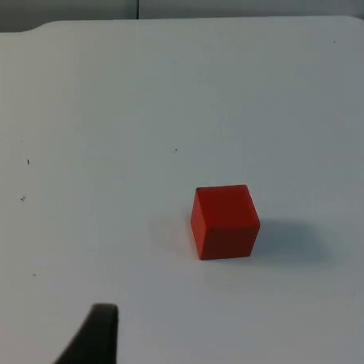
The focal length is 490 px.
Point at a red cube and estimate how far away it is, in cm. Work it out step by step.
Position in the image: (226, 219)
Edge pixels: (222, 185), (227, 257)
Apparent span = √((227 - 222)² + (257 - 185)²) = 72 px
Actual span ≈ 6.8 cm
Distance = focal length × actual span / apparent span = 490 × 6.8 / 72 = 46.3 cm
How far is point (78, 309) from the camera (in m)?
0.433
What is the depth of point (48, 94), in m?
0.634
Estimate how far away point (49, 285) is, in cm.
44.9
